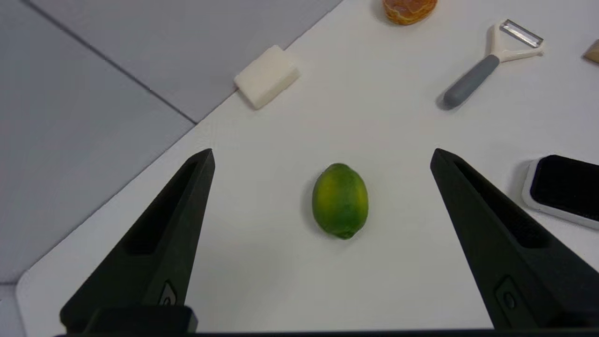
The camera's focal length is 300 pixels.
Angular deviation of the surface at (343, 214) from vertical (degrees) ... 65
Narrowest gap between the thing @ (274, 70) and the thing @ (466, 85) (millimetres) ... 200
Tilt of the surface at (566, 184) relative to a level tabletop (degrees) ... 1
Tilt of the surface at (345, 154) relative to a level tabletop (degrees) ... 0
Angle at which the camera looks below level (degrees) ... 68
